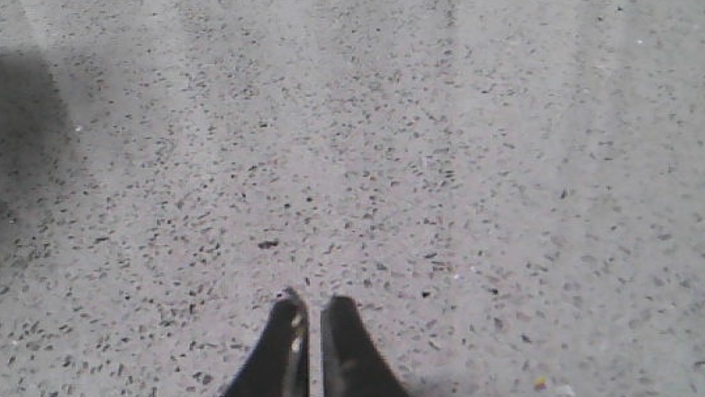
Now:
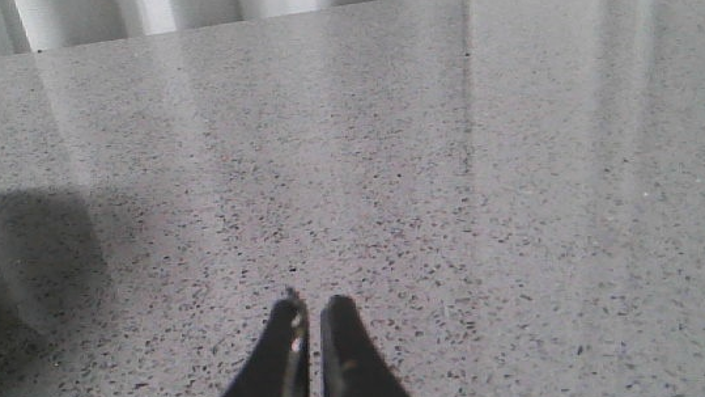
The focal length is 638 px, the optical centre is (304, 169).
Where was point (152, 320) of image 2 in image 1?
[113, 177]
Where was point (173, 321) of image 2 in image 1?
[136, 178]
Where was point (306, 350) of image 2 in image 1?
on the gripper
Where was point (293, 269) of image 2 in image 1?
[264, 124]
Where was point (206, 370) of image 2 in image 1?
[170, 222]
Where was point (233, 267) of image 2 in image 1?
[199, 125]
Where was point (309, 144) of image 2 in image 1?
[282, 0]
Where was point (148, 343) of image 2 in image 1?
[109, 199]
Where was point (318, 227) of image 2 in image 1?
[291, 82]
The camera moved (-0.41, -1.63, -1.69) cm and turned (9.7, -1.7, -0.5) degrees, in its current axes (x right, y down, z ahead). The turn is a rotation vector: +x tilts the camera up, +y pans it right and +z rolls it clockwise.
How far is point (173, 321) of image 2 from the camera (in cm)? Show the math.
Same point in image 1: (136, 178)
Lens distortion: small
Corrected for the turn = (136, 178) rotated by (-9.7, 1.7, 0.5) degrees = (153, 285)
Disparity in y = 285 - 321 = -36 px
Pixels from centre = 285 - 169 = 116 px
Depth = (focal length * move down - pixels from centre * move ahead) / disparity = (638 * (-1.63) - 116 * (-1.69)) / (-36) = (-1039.94 - (-196.04)) / (-36) = -843.9 / (-36) = 23.4 cm
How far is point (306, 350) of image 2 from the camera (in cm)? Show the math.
Same point in image 1: it moves with the camera, so can't triangulate
Depth by eye ~ 9.5 cm
